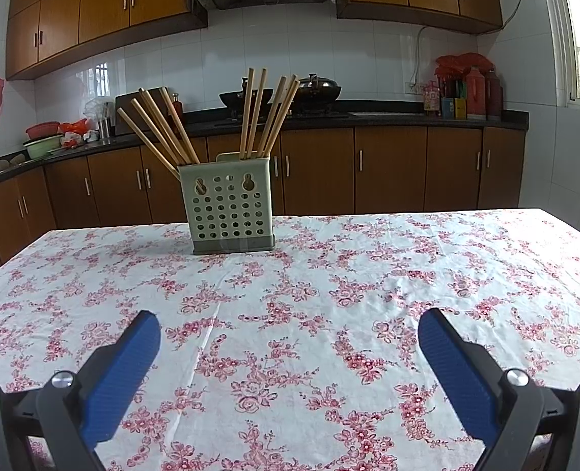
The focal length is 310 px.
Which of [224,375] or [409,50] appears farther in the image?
[409,50]

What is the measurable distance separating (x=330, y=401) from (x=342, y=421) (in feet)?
0.08

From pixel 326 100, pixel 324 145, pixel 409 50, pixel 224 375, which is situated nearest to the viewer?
pixel 224 375

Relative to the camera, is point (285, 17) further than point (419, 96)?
No

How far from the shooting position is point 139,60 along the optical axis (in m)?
1.84

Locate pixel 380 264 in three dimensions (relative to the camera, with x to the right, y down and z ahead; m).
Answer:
(0.128, 0.042, 0.430)

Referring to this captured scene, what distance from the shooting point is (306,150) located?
5.171 ft

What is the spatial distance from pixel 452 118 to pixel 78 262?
1.99 m

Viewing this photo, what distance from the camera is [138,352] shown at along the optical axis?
94 mm

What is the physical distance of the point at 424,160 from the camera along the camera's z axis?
5.247ft

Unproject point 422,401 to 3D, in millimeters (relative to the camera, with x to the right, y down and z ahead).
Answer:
(109, 137, 214)

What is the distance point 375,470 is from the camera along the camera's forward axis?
16.4cm

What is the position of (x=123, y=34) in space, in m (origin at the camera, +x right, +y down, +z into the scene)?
(-1.099, -1.316, 1.534)

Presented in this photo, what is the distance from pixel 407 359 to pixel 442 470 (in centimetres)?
11.9

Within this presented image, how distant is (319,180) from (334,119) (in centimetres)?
33.2

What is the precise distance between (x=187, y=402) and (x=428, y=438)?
0.20m

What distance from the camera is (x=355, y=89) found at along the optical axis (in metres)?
1.98

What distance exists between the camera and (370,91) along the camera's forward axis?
1.98 metres

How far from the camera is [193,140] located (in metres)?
1.54

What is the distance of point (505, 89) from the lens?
1637 millimetres

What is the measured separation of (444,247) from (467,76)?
181.7 cm

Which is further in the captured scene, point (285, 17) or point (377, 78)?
point (377, 78)

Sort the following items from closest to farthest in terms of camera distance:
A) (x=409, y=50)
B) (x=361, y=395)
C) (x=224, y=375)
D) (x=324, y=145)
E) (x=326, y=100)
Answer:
(x=361, y=395), (x=224, y=375), (x=324, y=145), (x=326, y=100), (x=409, y=50)
